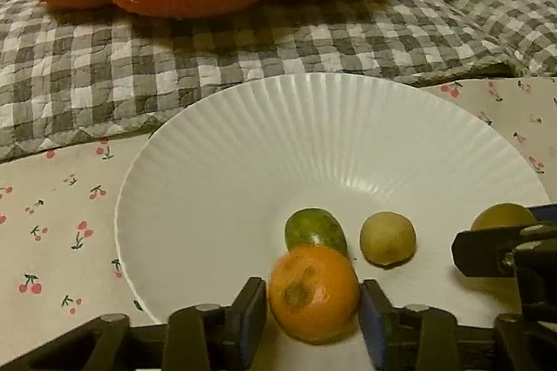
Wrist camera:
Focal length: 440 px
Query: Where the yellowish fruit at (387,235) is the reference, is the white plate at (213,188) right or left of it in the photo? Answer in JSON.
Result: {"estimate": "left"}
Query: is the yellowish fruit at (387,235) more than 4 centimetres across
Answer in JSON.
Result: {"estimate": false}
